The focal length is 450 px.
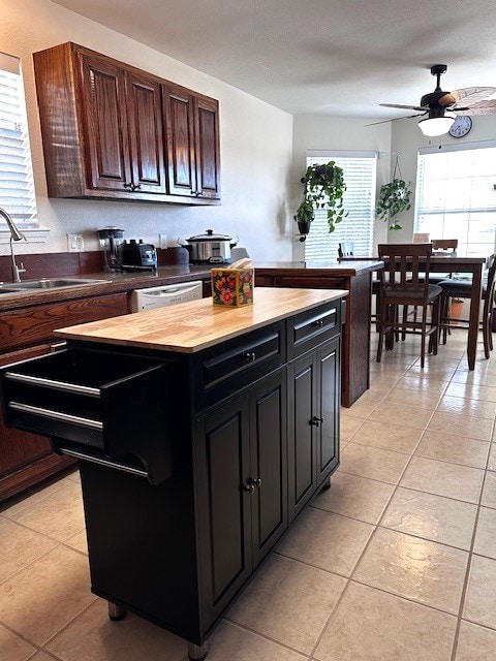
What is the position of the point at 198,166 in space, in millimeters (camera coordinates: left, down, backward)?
(374, -1249, -3447)

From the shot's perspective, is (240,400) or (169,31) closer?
(240,400)

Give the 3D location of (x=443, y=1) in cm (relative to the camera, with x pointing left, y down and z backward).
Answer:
(-120, -201, -277)

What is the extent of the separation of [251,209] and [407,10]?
2219 mm

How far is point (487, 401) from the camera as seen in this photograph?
3.18 metres

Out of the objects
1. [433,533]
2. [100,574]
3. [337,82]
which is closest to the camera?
[100,574]

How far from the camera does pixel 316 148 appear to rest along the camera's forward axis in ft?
17.9

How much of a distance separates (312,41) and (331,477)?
3041 millimetres

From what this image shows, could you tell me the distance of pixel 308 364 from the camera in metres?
1.75

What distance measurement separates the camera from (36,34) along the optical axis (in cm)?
257

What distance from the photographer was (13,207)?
2.56m

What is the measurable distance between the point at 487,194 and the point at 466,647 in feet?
17.5

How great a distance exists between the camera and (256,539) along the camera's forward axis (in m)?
1.46

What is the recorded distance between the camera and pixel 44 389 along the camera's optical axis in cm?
115

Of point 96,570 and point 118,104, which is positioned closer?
point 96,570

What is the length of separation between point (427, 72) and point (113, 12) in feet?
8.93

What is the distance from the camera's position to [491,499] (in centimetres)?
202

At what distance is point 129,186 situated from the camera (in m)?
2.85

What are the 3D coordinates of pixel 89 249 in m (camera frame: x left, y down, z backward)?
(1.05, -0.54, -2.99)

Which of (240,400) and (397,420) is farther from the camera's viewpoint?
(397,420)

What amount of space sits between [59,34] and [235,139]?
1959 mm

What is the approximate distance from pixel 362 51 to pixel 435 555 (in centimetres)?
352

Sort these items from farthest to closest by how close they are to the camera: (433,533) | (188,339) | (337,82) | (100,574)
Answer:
1. (337,82)
2. (433,533)
3. (100,574)
4. (188,339)
